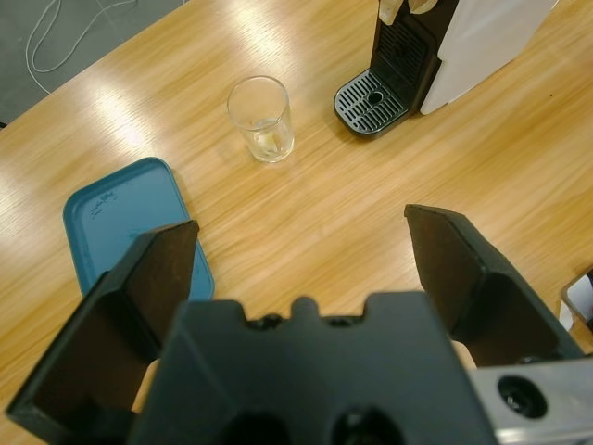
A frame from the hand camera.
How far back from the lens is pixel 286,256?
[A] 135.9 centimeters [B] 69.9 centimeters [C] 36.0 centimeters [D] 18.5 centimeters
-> [C] 36.0 centimeters
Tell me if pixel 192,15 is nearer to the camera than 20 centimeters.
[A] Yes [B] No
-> [B] No
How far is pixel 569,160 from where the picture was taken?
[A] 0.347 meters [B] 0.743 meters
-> [A] 0.347 meters
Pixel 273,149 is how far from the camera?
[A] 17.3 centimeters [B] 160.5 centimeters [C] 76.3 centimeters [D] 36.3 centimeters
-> [D] 36.3 centimeters
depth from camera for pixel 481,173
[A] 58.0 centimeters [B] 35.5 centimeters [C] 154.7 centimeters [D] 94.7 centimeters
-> [B] 35.5 centimeters
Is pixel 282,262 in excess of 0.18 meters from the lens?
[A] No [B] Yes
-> [B] Yes
